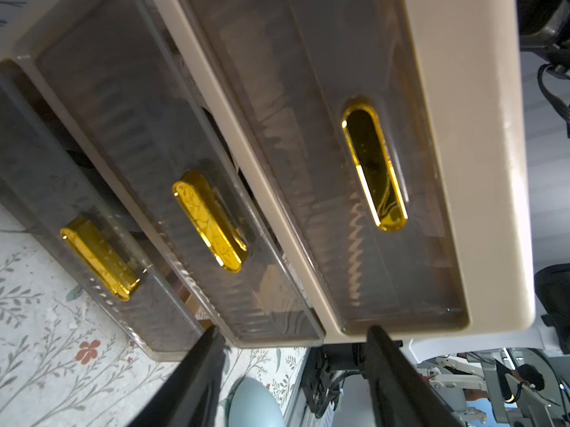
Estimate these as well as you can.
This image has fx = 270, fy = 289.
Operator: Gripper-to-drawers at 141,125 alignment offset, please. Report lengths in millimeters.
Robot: left: 63 mm, up: 58 mm
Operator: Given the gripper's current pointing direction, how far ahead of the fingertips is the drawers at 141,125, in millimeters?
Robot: approximately 49 mm
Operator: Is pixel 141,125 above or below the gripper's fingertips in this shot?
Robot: above
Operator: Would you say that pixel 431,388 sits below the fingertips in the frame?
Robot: yes
